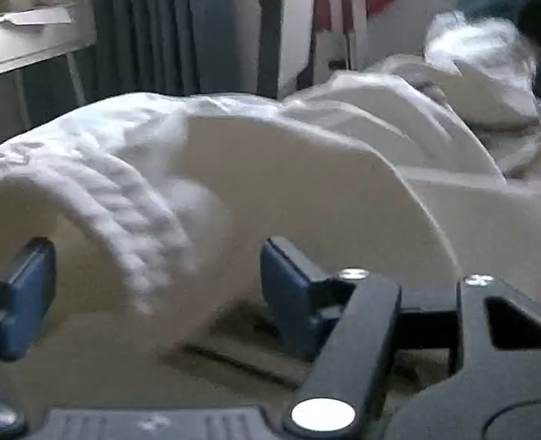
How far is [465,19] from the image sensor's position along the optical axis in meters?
1.350

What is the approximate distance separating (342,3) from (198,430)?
151.2 cm

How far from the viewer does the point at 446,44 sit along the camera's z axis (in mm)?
1252

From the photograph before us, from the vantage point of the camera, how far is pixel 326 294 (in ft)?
0.330

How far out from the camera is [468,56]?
3.840ft

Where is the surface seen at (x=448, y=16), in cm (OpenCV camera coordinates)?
(46.4, -48.5, 133.6)

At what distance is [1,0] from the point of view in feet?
5.645

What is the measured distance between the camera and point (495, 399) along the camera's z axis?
6.5cm

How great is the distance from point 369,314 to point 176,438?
0.117 feet

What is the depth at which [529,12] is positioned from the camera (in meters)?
1.187

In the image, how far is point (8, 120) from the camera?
81.14 inches

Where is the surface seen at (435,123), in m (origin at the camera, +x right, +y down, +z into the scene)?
(0.129, -0.069, 0.425)

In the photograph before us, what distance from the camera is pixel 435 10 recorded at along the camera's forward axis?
62.16 inches

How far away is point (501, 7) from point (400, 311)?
1.434m

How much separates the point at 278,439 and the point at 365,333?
2.4cm

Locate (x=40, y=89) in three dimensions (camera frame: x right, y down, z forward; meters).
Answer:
(-0.890, -0.496, 2.061)
